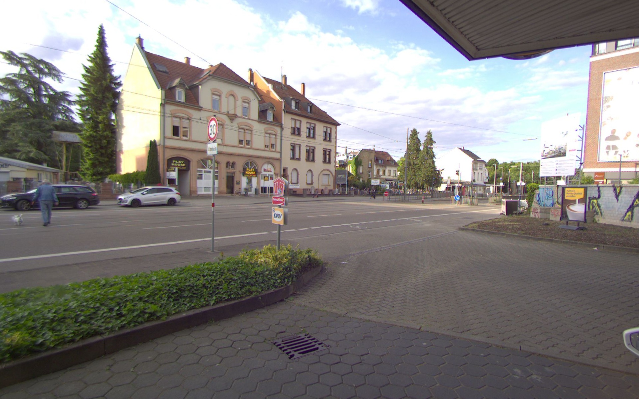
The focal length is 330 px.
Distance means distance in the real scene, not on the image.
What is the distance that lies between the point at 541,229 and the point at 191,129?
33.0 metres

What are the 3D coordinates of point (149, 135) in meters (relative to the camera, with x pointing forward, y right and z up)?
(33.68, -17.70, 6.54)

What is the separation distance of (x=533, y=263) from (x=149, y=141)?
33.4m

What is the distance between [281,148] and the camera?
44.9 meters

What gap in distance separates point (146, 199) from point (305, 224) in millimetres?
15986

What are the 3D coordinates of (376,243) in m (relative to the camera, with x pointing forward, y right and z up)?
(10.17, 1.71, -1.25)

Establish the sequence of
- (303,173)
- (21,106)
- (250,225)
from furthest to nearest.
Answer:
(21,106) > (303,173) > (250,225)

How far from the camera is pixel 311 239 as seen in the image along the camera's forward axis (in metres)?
10.7

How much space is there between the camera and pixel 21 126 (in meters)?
56.3

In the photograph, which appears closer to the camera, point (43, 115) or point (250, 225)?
point (250, 225)

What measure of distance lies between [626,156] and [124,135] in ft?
171

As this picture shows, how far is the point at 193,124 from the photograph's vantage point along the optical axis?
115 ft

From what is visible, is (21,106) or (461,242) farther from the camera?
(21,106)

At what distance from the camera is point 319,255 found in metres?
8.22

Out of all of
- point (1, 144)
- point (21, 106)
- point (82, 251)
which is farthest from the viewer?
point (21, 106)

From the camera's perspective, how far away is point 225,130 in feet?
125

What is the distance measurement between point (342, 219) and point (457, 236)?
656cm

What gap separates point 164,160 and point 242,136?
1010 cm

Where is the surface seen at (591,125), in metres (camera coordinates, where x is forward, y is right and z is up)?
(32.60, 26.79, 7.27)

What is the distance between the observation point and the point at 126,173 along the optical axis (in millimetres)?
34046

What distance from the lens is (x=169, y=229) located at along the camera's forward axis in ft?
38.5

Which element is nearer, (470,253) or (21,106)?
(470,253)

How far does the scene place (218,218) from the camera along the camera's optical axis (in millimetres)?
15089
